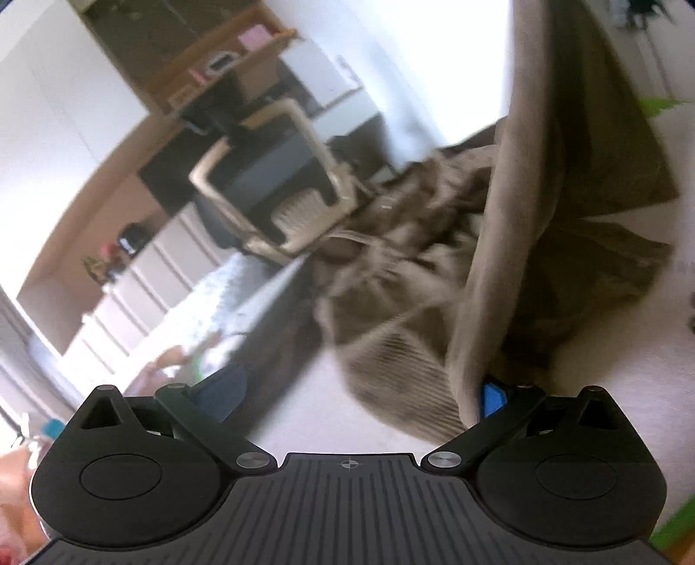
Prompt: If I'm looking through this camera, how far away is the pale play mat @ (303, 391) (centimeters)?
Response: Approximately 24.0 centimeters

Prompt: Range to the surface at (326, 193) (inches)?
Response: Approximately 47.2 inches

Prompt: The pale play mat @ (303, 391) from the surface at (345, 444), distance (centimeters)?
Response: Approximately 7.6 centimeters

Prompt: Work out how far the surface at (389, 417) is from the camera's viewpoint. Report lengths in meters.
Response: Approximately 0.169 meters

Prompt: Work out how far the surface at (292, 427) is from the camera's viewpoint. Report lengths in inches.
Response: Approximately 8.4 inches

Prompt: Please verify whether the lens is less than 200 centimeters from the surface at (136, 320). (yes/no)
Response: Yes

